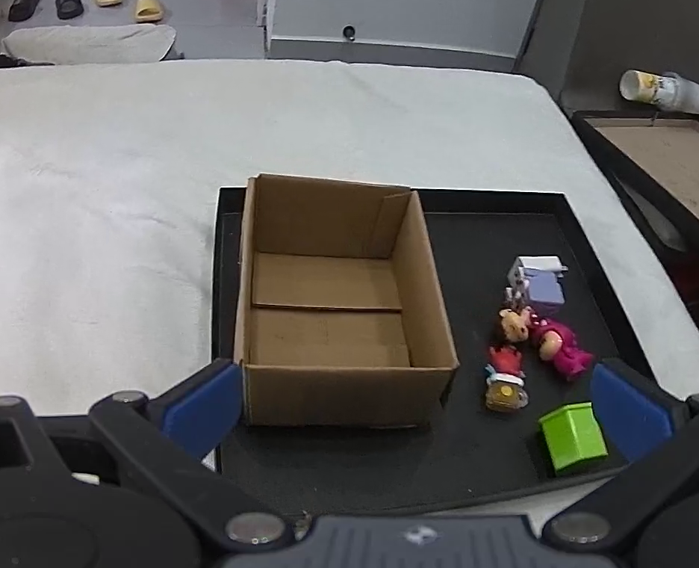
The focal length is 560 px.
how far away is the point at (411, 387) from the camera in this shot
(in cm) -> Somewhere near 38.6cm.
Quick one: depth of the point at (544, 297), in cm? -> Around 51.1cm.
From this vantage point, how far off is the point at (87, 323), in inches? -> I'd say 18.5in.
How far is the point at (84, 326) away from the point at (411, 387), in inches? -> About 11.7in apart.
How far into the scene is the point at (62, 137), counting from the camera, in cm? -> It's 64.8cm away.
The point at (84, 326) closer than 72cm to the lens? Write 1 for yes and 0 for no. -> 1
